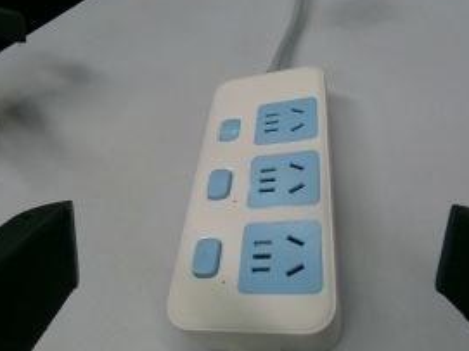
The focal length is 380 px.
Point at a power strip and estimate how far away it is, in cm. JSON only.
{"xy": [267, 211], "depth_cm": 17.5}
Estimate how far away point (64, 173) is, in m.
0.30
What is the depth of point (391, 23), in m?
0.28
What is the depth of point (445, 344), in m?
0.14
